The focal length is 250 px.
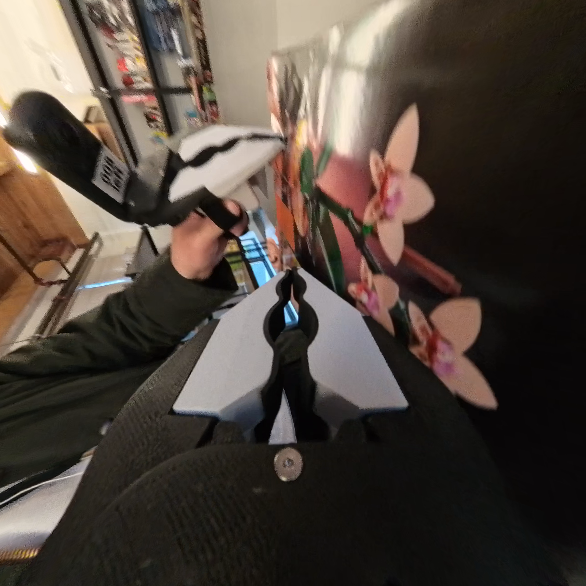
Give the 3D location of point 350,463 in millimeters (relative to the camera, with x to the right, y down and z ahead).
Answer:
(12, 35, 50)

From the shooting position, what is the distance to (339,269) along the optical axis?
13.5cm

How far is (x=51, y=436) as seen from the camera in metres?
0.29

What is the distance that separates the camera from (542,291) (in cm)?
5.1

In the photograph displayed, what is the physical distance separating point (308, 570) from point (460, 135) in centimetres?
9.4

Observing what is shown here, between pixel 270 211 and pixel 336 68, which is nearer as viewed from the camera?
pixel 336 68

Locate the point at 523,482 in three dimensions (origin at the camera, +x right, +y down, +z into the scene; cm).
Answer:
(5.9, 4.9, 6.4)

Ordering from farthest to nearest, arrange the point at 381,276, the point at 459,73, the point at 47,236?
the point at 47,236
the point at 381,276
the point at 459,73

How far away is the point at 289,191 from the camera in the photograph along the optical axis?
0.618ft

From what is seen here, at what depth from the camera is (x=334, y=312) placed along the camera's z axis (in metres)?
0.10

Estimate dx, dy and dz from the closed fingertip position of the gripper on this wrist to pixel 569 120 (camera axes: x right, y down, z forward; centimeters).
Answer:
(5.0, -1.7, -11.0)

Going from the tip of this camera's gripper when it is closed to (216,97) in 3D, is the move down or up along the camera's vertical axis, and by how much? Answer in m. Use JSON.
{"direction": "up", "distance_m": 0.979}

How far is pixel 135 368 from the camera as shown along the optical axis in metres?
0.38

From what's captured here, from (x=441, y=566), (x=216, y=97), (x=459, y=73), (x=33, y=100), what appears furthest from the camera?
(x=216, y=97)

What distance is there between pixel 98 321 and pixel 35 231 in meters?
5.07

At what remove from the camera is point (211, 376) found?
7.3cm

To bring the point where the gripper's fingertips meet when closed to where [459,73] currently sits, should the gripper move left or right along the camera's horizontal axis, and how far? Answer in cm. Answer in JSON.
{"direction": "right", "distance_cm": 4.1}

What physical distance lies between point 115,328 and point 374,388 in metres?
0.42

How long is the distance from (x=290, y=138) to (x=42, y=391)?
436mm

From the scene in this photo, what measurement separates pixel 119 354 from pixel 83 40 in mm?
4260

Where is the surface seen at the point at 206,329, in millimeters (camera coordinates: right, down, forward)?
(-32, 14, 91)

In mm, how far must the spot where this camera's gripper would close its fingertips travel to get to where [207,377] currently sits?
92

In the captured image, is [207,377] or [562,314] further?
[207,377]

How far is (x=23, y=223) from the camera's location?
356.1 cm

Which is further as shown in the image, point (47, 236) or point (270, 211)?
point (47, 236)

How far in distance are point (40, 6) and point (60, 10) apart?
18.7 centimetres

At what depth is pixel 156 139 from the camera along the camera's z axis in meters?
3.37
